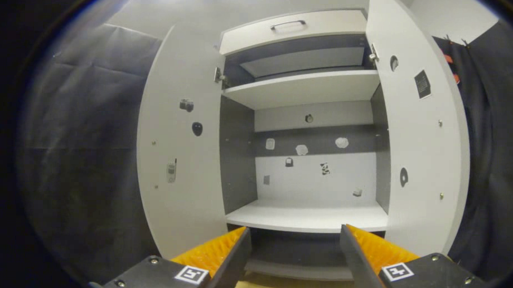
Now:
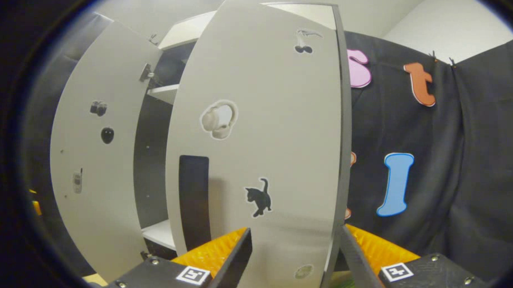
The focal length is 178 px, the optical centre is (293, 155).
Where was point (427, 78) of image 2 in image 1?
[449, 60]
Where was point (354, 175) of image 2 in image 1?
hidden
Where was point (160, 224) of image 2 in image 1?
[242, 209]
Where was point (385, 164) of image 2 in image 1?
hidden
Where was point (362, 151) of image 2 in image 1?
hidden
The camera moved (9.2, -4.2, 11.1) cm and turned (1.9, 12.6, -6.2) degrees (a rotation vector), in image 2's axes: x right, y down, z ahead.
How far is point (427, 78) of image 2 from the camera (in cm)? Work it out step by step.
Match in image 1: (449, 60)
Lens distortion: too large to triangulate
Estimated depth ≈ 66.5 cm
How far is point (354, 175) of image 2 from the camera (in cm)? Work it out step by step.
Match in image 1: hidden, so can't triangulate
Estimated depth ≈ 66.3 cm
